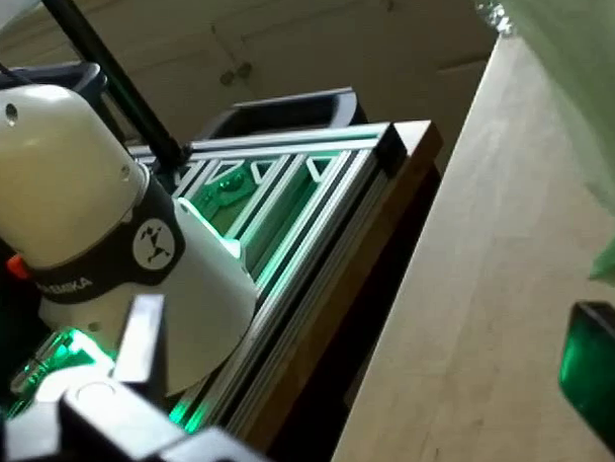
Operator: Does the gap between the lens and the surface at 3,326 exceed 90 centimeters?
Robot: no
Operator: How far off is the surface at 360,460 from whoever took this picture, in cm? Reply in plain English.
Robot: From where the picture was taken, the surface at 360,460 is about 34.8 centimeters away.
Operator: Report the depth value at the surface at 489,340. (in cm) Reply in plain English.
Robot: The range from the camera to the surface at 489,340 is 36.5 centimeters.
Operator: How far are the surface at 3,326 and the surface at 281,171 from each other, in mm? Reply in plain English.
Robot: Between the surface at 3,326 and the surface at 281,171, the distance is 287 millimeters.
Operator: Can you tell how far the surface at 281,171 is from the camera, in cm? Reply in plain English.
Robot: The surface at 281,171 lies at roughly 70.0 centimeters from the camera.
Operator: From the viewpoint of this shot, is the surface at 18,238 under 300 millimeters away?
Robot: no
